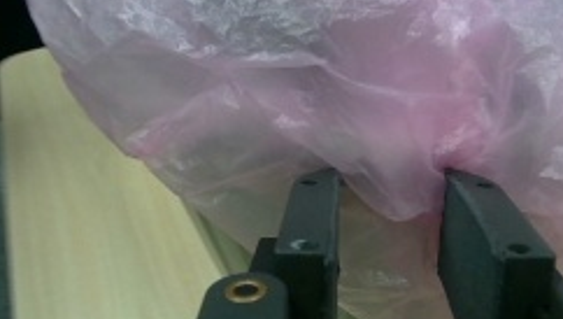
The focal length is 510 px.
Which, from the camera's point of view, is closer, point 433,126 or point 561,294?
point 561,294

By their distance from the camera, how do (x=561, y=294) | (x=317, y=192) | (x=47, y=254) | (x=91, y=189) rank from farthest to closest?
(x=91, y=189), (x=47, y=254), (x=317, y=192), (x=561, y=294)

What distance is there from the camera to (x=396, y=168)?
0.105m

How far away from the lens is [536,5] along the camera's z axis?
0.342ft

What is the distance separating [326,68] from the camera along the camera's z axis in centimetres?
9.9

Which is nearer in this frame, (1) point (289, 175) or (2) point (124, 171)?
(1) point (289, 175)

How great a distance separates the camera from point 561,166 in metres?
0.097

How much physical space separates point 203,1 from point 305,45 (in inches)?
0.91

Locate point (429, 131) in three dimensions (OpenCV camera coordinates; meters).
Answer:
(0.031, -0.006, 0.104)

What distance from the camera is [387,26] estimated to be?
0.098 metres

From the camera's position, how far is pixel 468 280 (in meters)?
0.083

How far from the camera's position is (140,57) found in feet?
0.349

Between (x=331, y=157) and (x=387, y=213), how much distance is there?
0.065 ft

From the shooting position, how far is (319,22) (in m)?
0.096

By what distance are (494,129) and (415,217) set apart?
2.7cm

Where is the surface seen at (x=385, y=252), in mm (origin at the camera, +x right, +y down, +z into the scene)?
(26, 24, 126)

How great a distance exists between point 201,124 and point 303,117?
0.023 meters
